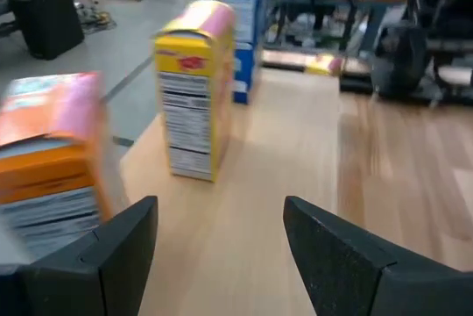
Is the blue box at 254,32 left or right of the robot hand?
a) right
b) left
a) right
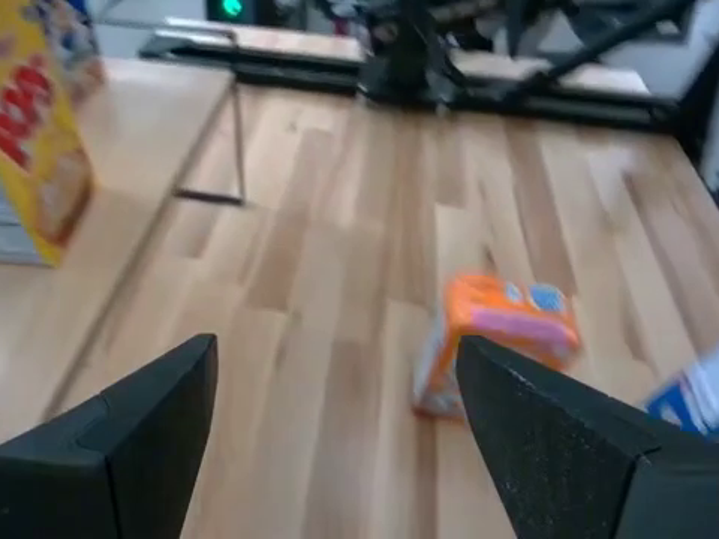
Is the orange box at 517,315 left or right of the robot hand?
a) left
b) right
b) right
